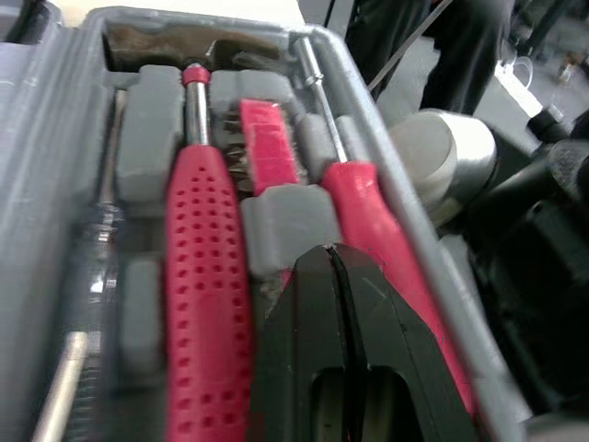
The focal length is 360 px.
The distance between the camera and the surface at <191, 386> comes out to 8.0 centimetres.
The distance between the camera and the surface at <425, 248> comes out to 11.7 centimetres.
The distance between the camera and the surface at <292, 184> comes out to 11.9 centimetres.
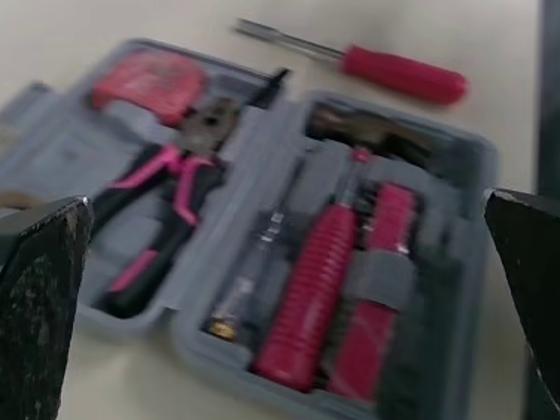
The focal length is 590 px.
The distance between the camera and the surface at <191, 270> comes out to 26.0 centimetres.
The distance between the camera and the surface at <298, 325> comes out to 24.9 centimetres.
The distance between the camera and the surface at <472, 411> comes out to 25.1 centimetres.
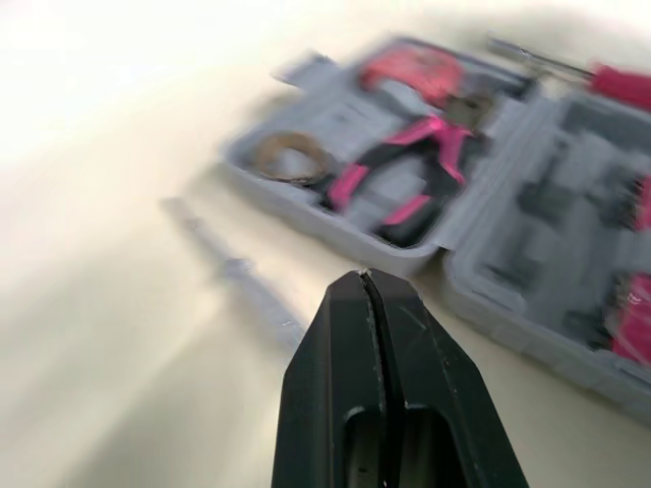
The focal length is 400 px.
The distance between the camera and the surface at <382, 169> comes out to 20.0 centimetres.
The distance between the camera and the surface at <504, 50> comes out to 32.5 centimetres.
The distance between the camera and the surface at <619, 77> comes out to 28.6 centimetres.
